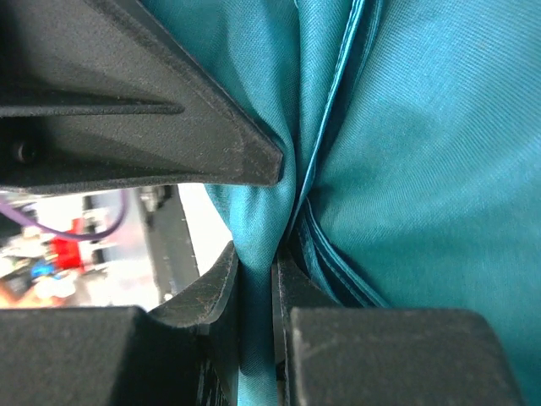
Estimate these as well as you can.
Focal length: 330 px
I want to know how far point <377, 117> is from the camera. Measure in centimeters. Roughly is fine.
Close to 10 centimeters.
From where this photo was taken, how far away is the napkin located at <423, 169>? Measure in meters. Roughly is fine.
Somewhere near 0.09 meters.
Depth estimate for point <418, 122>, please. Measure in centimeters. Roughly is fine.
It's about 9 centimeters away.
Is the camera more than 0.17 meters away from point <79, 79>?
nope
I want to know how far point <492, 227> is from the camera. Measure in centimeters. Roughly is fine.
The depth is 8 centimeters.
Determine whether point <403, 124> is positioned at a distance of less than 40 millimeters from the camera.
nope
